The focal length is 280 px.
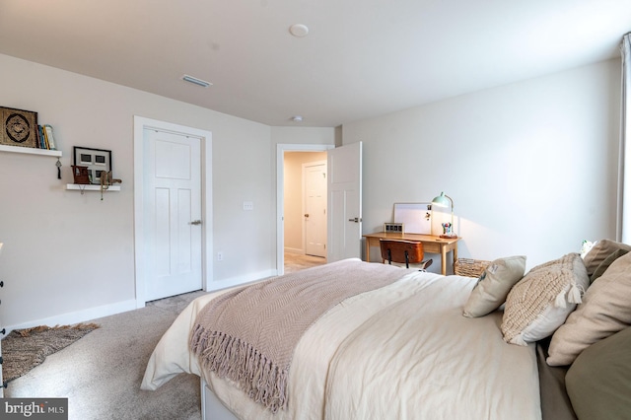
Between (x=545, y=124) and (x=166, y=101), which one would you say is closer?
(x=545, y=124)

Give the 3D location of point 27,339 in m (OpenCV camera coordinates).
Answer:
(-2.40, 1.08, 2.36)

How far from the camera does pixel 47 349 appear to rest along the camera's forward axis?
2195 mm

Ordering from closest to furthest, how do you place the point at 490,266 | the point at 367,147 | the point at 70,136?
the point at 490,266
the point at 70,136
the point at 367,147

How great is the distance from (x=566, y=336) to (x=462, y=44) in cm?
230

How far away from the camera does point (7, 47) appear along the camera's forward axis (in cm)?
233

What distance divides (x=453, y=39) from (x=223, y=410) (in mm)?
2871

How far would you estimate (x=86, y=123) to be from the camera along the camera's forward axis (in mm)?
2838

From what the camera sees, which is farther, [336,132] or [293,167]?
[293,167]

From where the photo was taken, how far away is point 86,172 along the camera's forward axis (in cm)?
276

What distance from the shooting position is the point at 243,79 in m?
2.87

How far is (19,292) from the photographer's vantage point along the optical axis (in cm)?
251

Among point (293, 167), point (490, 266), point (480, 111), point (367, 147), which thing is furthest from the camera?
point (293, 167)

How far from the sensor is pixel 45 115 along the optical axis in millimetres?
2629

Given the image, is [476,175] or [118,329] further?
[476,175]

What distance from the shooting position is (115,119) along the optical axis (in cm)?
301

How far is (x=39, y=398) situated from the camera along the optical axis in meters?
1.52

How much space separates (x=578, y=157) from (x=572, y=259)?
2.35 m

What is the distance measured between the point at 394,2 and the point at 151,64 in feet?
7.02

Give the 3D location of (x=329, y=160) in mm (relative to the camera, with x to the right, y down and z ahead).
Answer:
(225, -785, 4469)

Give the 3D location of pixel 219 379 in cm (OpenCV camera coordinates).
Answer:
(-43, 76, 127)

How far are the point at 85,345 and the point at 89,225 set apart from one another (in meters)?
1.18

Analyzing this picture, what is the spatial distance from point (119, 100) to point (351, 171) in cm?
291
